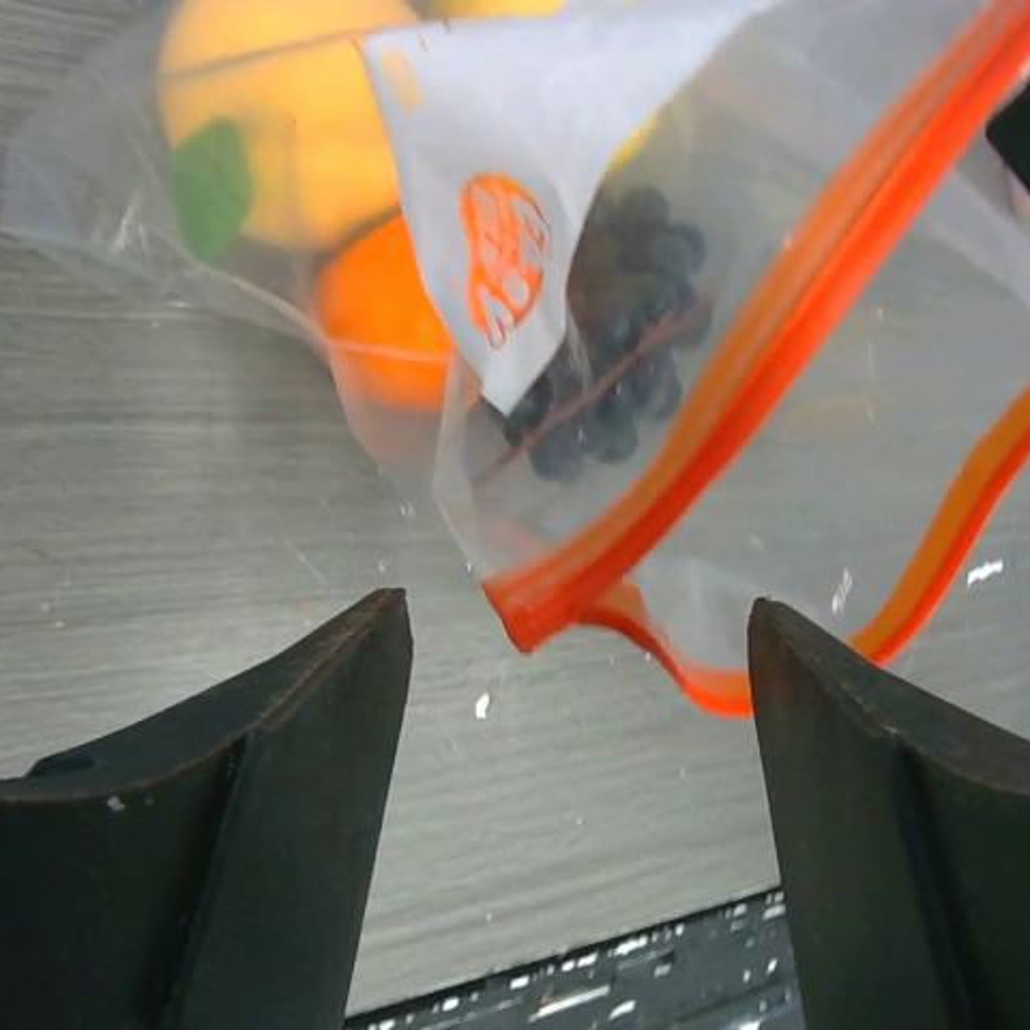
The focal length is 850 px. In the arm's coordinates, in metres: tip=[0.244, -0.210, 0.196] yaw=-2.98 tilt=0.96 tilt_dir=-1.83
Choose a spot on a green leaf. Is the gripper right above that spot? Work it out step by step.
Green leaf: at (213, 192)
Going straight down, the gripper lands at: (332, 547)
Gap right in the picture: about -0.039 m
Gap up in the picture: about 0.119 m
Picture right, in the arm's axes = (cos(yaw), sin(yaw)) = (cos(-2.98), sin(-2.98)) = (-0.987, -0.161)
Picture up, in the arm's axes = (-sin(yaw), cos(yaw)) = (0.161, -0.987)
Move = gap right * picture right + gap up * picture up = -0.039 * (-0.987, -0.161) + 0.119 * (0.161, -0.987) = (0.058, -0.111) m
New position = tip + move = (0.244, -0.210) + (0.058, -0.111) = (0.302, -0.321) m
Length of the move = sqrt(0.058^2 + (-0.111)^2) = 0.125 m
Lined up (within 0.02 m)? 0.125 >= 0.02, so no
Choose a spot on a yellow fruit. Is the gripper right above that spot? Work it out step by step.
Yellow fruit: at (299, 106)
Going straight down, the gripper lands at: (332, 547)
Gap right in the picture: about -0.014 m
Gap up in the picture: about 0.148 m
Picture right, in the arm's axes = (cos(yaw), sin(yaw)) = (cos(-2.98), sin(-2.98)) = (-0.987, -0.161)
Picture up, in the arm's axes = (-sin(yaw), cos(yaw)) = (0.161, -0.987)
Move = gap right * picture right + gap up * picture up = -0.014 * (-0.987, -0.161) + 0.148 * (0.161, -0.987) = (0.038, -0.144) m
New position = tip + move = (0.244, -0.210) + (0.038, -0.144) = (0.282, -0.354) m
Length of the move = sqrt(0.038^2 + (-0.144)^2) = 0.149 m
Lined up (within 0.02 m)? 0.149 >= 0.02, so no
